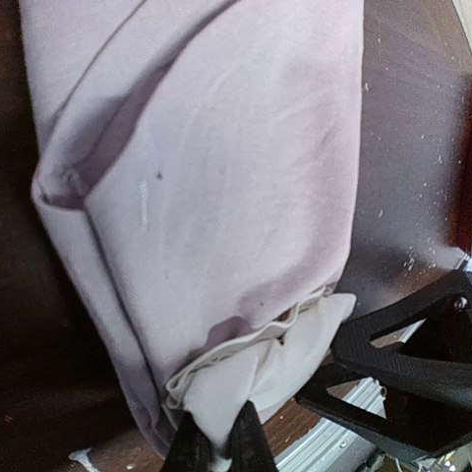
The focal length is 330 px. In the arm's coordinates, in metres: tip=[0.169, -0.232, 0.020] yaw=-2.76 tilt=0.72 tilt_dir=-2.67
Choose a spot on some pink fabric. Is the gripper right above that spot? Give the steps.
Pink fabric: at (194, 189)
Going straight down, the gripper lands at: (193, 389)
Gap right in the picture ≈ -0.001 m
Gap up in the picture ≈ 0.068 m
Picture right, in the arm's axes = (cos(yaw), sin(yaw)) = (cos(-2.76), sin(-2.76)) = (-0.928, -0.372)
Picture up, in the arm's axes = (-sin(yaw), cos(yaw)) = (0.372, -0.928)
Move = gap right * picture right + gap up * picture up = -0.001 * (-0.928, -0.372) + 0.068 * (0.372, -0.928) = (0.026, -0.063) m
New position = tip + move = (0.169, -0.232) + (0.026, -0.063) = (0.195, -0.295) m
Distance to move = sqrt(0.026^2 + (-0.063)^2) = 0.068 m
Lined up (within 0.02 m)? 0.068 >= 0.02, so no
